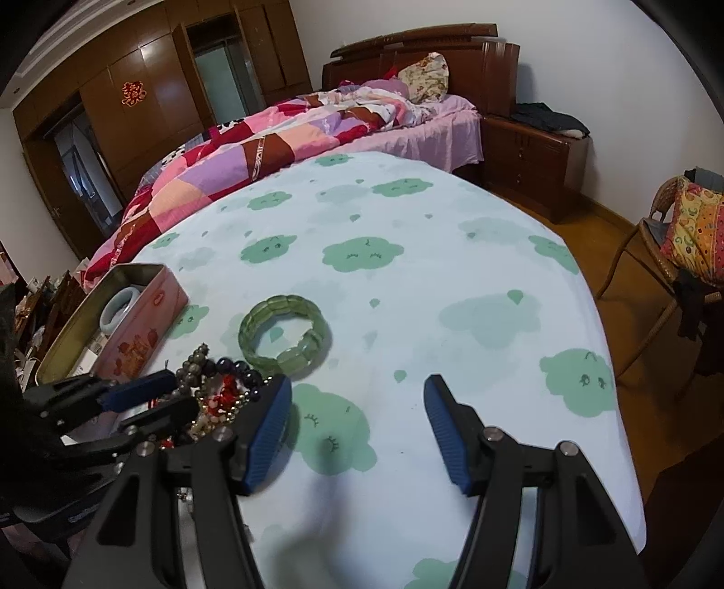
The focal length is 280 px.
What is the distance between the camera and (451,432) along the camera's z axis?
3.26 inches

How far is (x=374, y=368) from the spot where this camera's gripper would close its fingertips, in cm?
3.5

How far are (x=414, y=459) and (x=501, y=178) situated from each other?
1.580 m

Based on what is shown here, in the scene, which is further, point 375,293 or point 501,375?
point 375,293

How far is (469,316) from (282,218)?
24.2 cm

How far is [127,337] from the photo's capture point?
185 millimetres

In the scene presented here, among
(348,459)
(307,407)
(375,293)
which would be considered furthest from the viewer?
(375,293)

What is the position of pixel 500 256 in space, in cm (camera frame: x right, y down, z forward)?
(11.5, -4.2, 19.4)

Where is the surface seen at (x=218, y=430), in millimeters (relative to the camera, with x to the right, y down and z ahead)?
(-43, 39, 76)

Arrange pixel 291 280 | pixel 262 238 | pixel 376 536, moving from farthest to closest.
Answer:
pixel 262 238 > pixel 291 280 > pixel 376 536

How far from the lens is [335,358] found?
174 millimetres

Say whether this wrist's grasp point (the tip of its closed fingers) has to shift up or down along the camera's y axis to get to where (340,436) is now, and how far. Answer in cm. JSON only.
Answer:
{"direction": "down", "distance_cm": 3.2}

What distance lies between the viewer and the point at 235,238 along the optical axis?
1.024ft

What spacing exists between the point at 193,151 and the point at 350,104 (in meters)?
0.793

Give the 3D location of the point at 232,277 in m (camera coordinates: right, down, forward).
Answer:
(-0.122, -0.033, 0.261)

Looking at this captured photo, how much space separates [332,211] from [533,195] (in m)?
1.353

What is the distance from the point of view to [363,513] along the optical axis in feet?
0.351

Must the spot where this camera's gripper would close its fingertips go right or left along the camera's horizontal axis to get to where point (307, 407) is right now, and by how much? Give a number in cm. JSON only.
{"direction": "left", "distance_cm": 2.8}

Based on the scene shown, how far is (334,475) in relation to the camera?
0.406ft

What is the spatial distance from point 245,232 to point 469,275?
261mm

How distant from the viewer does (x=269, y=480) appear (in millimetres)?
127

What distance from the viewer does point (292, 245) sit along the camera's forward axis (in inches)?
10.59

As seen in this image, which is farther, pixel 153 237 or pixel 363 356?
pixel 153 237

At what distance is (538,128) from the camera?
907mm

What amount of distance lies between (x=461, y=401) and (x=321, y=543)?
0.104m

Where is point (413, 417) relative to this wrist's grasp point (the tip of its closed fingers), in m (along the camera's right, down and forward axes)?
(0.031, 0.020, 0.007)

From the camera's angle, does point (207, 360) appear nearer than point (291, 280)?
Yes
